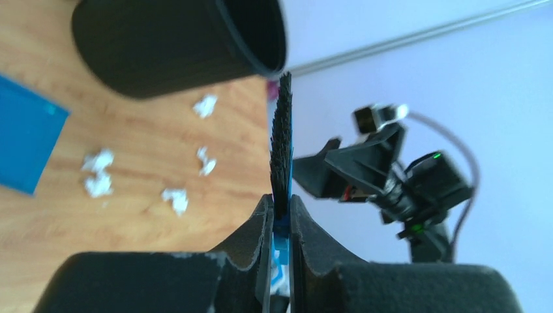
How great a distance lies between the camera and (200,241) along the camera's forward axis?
2.002ft

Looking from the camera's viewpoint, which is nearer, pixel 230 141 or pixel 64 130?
pixel 64 130

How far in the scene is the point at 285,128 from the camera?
0.13 metres

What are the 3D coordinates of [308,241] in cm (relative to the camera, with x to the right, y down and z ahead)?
(0.7, 2.3, 7.9)

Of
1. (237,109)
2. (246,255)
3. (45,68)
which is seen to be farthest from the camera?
(237,109)

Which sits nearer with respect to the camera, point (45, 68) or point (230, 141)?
point (45, 68)

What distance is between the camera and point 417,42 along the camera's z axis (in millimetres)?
910

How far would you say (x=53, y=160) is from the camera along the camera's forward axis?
14.95 inches

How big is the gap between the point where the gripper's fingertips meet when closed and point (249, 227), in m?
0.06

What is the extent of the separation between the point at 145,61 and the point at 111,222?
0.25m

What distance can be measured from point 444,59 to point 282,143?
0.95 metres

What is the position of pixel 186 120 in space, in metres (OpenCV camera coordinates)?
(-0.216, -0.087, 0.636)

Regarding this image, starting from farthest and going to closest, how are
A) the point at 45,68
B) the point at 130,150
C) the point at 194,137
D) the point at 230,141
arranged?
1. the point at 230,141
2. the point at 194,137
3. the point at 130,150
4. the point at 45,68

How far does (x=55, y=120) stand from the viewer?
0.39 metres

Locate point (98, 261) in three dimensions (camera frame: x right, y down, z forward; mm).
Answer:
(-21, 12, 32)

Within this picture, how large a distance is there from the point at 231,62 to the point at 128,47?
0.15 metres

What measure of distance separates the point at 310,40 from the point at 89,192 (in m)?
0.78

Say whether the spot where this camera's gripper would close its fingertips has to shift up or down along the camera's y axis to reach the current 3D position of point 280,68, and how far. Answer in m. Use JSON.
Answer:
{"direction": "up", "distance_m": 0.166}

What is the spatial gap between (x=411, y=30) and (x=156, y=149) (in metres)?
0.86

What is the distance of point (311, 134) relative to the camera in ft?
3.29

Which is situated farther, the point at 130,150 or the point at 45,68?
the point at 130,150

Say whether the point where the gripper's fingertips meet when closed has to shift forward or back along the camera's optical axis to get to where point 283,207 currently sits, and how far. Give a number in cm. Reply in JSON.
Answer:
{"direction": "back", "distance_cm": 3.4}

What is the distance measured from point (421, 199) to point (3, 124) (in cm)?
54.5

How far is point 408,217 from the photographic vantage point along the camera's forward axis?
1.334 ft

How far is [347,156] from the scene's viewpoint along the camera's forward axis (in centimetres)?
31.4

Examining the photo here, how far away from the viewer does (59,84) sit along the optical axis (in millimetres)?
403

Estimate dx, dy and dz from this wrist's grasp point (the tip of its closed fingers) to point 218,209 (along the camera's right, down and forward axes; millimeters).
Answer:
(-153, 106, 544)
